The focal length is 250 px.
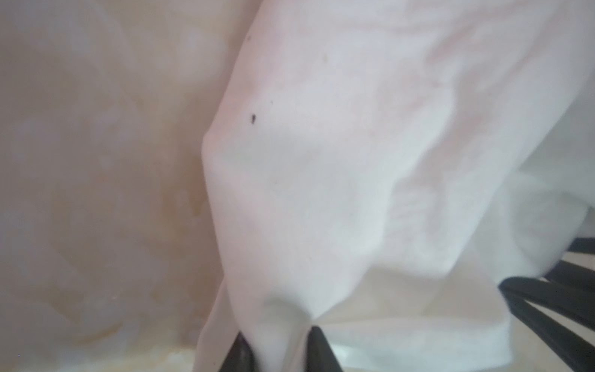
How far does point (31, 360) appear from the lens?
0.275ft

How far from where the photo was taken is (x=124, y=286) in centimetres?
9.4

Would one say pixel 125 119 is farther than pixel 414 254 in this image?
No

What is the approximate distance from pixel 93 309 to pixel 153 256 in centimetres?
2.8

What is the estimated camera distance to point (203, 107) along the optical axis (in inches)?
3.81

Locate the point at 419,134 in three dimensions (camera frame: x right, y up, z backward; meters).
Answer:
(0.049, 0.019, -0.107)

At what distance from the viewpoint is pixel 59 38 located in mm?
80

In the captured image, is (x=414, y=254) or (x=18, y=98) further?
(x=414, y=254)

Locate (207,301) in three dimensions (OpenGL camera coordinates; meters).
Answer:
(-0.040, -0.048, -0.107)

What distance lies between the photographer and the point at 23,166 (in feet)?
0.258

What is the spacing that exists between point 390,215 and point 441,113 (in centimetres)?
4.4

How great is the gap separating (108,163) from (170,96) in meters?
0.032

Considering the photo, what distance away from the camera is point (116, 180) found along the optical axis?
0.089m

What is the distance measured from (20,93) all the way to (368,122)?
12.0cm

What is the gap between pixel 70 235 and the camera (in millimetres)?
85

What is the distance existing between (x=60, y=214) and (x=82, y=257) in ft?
0.054

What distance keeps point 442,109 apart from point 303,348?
0.329 feet

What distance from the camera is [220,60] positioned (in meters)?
0.096

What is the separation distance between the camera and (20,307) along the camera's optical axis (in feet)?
0.267

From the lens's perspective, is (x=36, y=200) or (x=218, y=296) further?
(x=218, y=296)

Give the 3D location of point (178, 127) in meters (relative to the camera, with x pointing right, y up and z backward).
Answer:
(-0.046, 0.021, -0.095)
